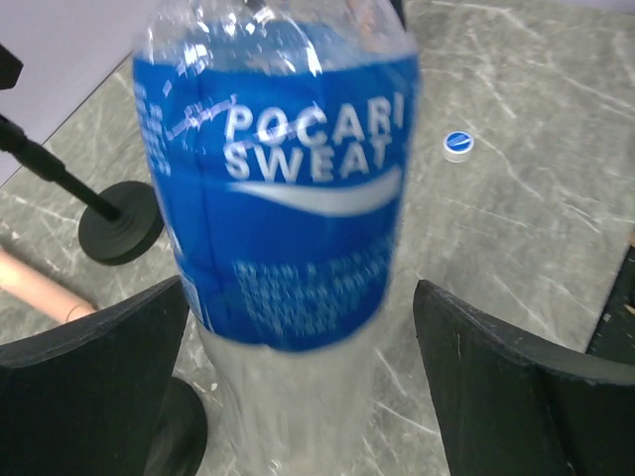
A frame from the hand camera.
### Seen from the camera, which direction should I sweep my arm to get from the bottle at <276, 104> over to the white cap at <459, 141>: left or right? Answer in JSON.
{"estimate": "right"}

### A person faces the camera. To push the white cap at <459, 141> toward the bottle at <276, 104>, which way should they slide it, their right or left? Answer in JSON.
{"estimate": "right"}

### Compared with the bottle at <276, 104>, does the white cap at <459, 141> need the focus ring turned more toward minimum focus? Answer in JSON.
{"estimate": "no"}

